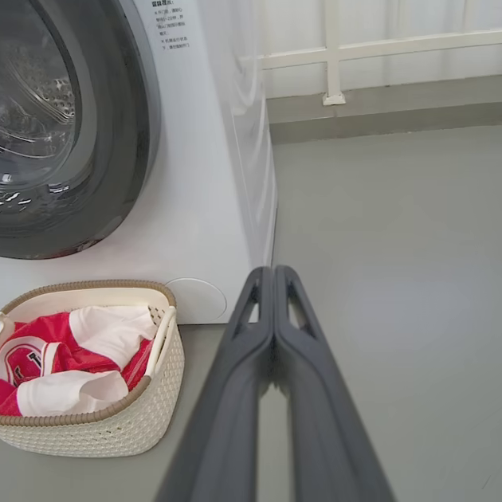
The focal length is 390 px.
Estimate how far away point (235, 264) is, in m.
0.594
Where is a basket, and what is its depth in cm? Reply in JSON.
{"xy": [117, 431], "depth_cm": 48.4}
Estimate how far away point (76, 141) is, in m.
0.475
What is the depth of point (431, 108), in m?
1.205
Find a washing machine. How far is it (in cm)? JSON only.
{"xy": [10, 70], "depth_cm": 47.7}
